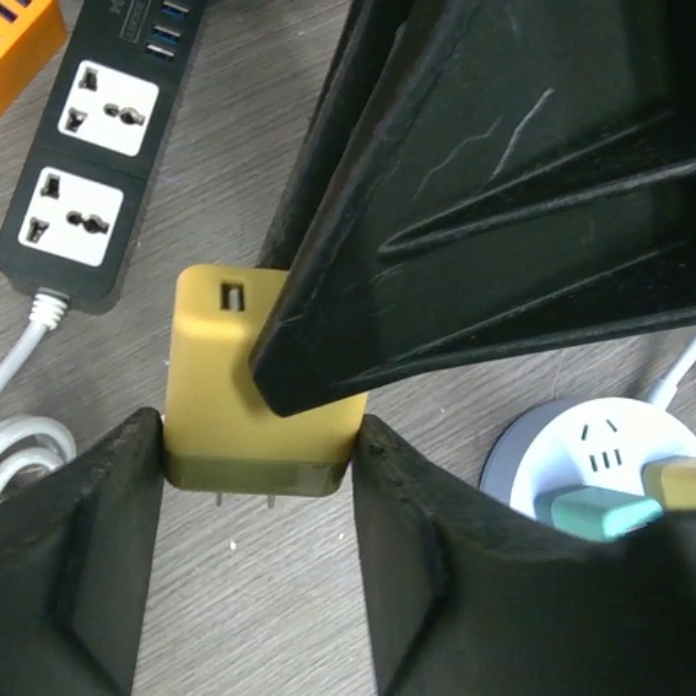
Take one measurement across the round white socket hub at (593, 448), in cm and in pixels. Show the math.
Real span ≈ 9.4 cm
Opposite edges: (483, 471), (687, 429)
Apparent span = √((687 − 483)² + (471 − 429)²) = 208 px
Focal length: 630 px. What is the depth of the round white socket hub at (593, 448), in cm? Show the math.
Depth = focal length × real span / apparent span = 630 × 9.4 / 208 = 28.5 cm
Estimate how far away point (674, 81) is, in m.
0.084
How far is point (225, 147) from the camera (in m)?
0.299
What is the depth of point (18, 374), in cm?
27.4
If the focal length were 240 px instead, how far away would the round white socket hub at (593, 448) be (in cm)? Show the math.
Depth = focal length × real span / apparent span = 240 × 9.4 / 208 = 10.8 cm
